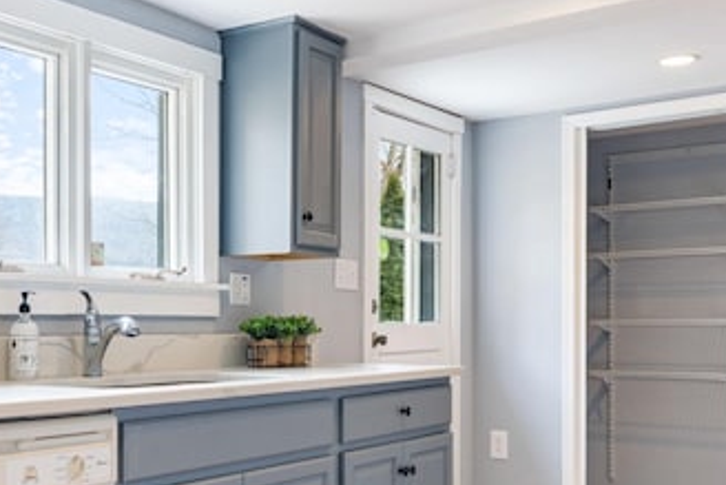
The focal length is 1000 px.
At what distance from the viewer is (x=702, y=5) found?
3.26m

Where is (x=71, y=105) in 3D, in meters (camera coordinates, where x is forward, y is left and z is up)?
(2.95, 0.87, 0.41)

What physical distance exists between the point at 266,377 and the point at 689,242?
10.9 ft

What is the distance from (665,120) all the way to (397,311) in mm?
1477

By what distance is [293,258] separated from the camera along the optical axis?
3.60 metres

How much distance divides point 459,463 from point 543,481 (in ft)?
1.33

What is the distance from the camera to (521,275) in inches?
198

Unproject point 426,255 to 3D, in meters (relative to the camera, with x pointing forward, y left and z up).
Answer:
(4.83, -0.29, -0.07)

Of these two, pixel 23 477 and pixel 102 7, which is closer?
pixel 23 477

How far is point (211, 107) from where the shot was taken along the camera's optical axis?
11.5 ft

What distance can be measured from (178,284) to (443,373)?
3.19ft

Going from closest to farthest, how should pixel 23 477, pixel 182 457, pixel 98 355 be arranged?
pixel 23 477
pixel 182 457
pixel 98 355

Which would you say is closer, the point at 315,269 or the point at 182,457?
the point at 182,457

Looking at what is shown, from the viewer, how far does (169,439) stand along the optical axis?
7.45 ft

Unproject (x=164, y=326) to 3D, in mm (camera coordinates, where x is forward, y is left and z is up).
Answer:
(3200, 643, -272)

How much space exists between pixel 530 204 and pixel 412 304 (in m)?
0.82

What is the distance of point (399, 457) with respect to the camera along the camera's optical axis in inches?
126

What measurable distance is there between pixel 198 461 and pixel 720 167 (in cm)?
393

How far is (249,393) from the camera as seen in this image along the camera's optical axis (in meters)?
2.50

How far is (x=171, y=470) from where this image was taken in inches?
89.2

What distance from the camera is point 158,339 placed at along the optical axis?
317cm

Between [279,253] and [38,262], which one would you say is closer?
[38,262]

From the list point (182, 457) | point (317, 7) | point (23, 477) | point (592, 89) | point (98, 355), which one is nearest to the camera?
point (23, 477)
